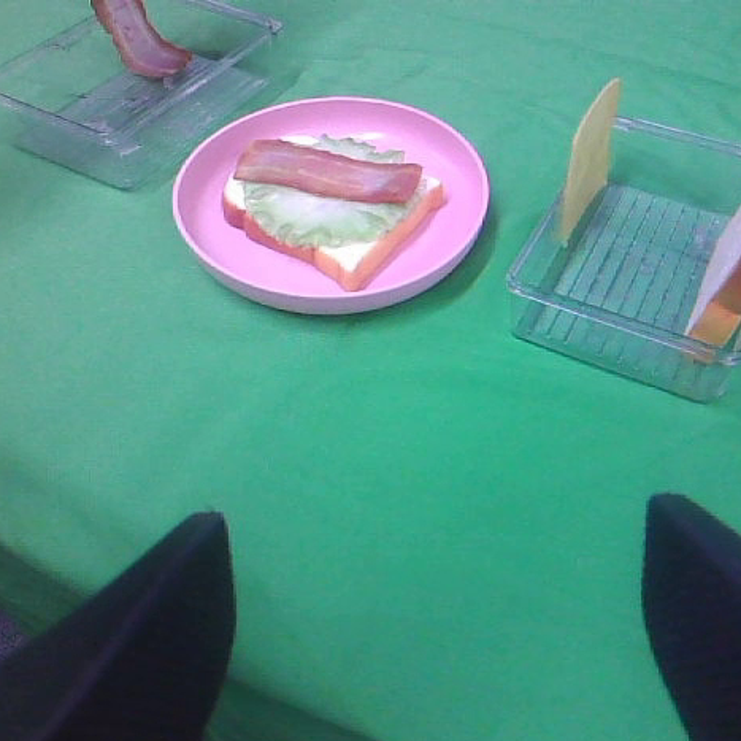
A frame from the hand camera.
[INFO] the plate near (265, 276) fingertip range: 40 cm
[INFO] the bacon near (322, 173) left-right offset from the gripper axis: left: 6 cm
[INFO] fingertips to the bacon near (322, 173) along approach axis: 43 cm
